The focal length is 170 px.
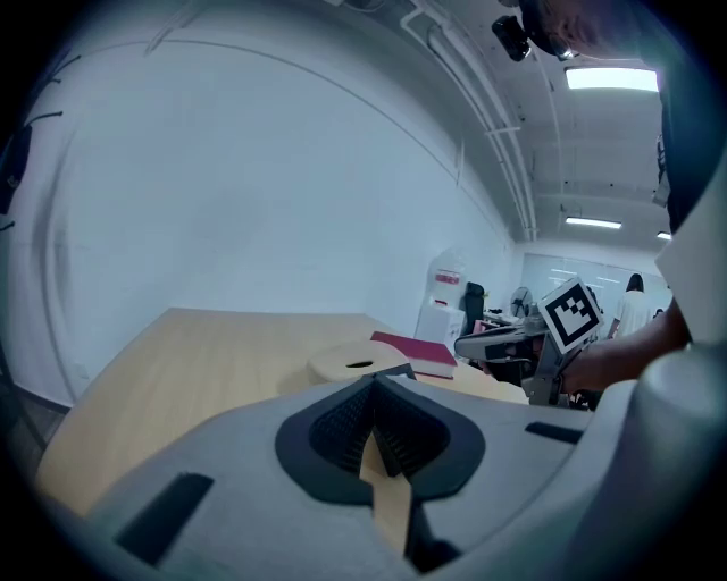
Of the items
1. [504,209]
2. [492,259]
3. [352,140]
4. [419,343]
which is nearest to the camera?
[419,343]

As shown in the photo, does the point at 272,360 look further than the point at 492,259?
No

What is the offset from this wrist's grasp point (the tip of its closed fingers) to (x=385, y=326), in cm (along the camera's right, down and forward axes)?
(8.7, 13.8, 79.0)

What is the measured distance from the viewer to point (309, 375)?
0.278 meters

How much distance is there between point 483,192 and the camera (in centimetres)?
199.2

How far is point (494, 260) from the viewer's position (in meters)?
2.597

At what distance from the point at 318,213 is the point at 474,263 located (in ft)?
6.757

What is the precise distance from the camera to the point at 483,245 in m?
2.164

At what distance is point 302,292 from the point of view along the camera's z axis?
84.1 centimetres

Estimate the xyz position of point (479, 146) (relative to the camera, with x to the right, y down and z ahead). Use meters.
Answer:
(1.663, -2.140, 1.827)

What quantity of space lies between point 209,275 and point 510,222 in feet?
16.083

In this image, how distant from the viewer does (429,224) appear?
1.360 metres

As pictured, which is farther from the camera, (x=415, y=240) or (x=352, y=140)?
(x=415, y=240)

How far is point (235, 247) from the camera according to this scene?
2.027ft

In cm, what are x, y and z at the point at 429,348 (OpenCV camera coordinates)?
(21.1, 20.0, 55.0)

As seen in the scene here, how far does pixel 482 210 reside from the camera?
201.3 centimetres

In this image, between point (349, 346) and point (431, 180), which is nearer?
point (349, 346)

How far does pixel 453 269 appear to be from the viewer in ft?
4.311

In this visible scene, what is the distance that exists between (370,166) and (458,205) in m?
1.176

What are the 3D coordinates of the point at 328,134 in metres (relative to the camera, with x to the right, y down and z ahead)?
(-0.213, -0.856, 0.735)

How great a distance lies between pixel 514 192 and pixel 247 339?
11.920 ft

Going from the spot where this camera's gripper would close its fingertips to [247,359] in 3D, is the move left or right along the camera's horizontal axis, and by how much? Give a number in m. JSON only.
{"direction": "left", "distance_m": 0.316}

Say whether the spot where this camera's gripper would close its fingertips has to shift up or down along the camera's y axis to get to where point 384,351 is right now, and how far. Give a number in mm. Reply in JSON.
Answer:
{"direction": "down", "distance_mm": 90}

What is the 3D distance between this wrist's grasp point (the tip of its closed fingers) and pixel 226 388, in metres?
0.350

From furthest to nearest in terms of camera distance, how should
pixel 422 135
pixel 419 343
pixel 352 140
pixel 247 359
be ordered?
1. pixel 422 135
2. pixel 352 140
3. pixel 419 343
4. pixel 247 359

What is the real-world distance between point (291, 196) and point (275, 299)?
0.494 m

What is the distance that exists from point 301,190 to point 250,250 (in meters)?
0.375
